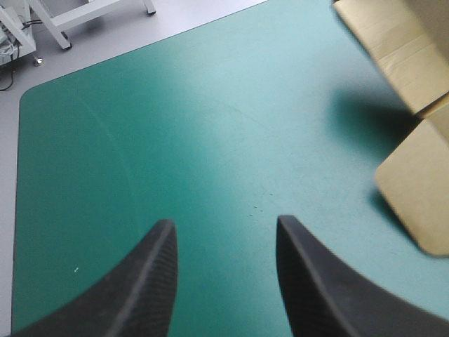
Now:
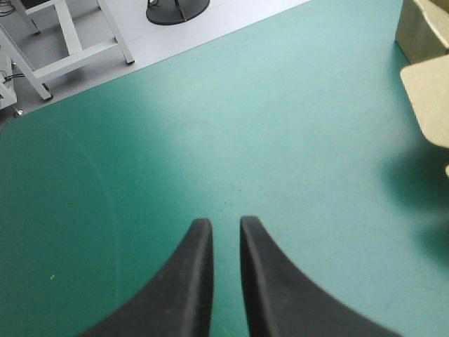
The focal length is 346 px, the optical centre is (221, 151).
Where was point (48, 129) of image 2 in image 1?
[68, 102]
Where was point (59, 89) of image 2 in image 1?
[78, 38]
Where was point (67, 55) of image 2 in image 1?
[86, 2]
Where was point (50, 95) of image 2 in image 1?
[70, 45]
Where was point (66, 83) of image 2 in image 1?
[85, 31]
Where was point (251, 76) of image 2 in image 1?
[290, 58]
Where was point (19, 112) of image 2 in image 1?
[39, 61]
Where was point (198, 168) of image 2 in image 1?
[226, 163]
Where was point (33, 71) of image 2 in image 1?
[51, 18]
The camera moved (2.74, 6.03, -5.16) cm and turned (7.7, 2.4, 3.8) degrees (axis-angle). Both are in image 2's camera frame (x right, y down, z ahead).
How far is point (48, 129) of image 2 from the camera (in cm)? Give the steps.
In image 1: (68, 102)
Lens distortion: small
Corrected for the turn = (68, 102) rotated by (-7.7, -2.4, -3.8) degrees = (50, 159)
Shift in y = 159 - 129 = 30 px
Pixels from centre = 159 - 151 = 8 px
Depth = (focal length × move down - pixels from centre × move ahead) / shift = (346 × 6.03 - 8 × (-5.16)) / 30 = (2086.38 - (-41.28)) / 30 = 2127.66 / 30 = 70.9 cm
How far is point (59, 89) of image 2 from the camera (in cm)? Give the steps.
In image 1: (78, 38)
Lens distortion: small
Corrected for the turn = (78, 38) rotated by (-7.7, -2.4, -3.8) degrees = (60, 96)
Shift in y = 96 - 89 = 7 px, too small to triangulate
Estimated depth ≈ 248.2 cm
